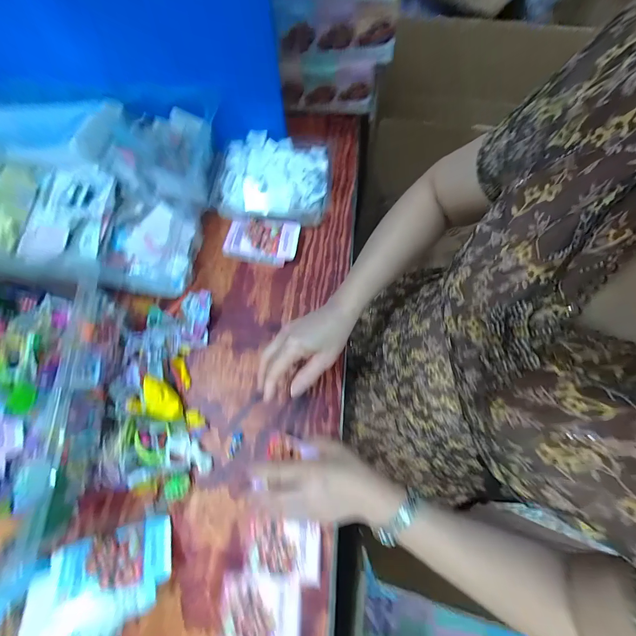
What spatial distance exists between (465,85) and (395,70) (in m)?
0.346

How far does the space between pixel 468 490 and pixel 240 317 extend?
1.376 ft

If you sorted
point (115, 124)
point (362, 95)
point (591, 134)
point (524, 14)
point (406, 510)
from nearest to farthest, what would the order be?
1. point (591, 134)
2. point (406, 510)
3. point (115, 124)
4. point (362, 95)
5. point (524, 14)

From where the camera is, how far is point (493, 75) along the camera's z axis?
2.840ft

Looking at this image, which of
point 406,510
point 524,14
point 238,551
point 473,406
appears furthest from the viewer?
point 524,14

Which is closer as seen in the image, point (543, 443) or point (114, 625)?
point (543, 443)

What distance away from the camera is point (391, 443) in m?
0.449

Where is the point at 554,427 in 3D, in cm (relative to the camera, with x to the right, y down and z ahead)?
(14.9, 6.9, 19.4)

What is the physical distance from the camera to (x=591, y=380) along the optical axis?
18.0cm

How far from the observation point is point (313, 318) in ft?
1.207

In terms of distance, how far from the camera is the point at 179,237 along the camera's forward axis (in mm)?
488

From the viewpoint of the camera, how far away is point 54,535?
36.1cm

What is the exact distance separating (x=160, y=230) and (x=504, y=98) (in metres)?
1.080

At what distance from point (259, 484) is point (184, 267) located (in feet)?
1.113

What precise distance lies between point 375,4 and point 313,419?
2.125 feet

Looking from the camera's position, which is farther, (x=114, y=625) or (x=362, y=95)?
(x=362, y=95)

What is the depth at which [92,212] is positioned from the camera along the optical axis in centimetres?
44.6

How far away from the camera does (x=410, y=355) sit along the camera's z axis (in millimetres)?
414

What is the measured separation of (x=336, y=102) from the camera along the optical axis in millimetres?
652

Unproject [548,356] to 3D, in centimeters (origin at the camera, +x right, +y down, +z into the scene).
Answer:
(15.0, 2.5, 20.0)

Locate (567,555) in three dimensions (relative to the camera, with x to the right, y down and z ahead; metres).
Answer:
(0.233, 0.222, 0.287)

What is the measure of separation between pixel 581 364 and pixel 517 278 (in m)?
0.071
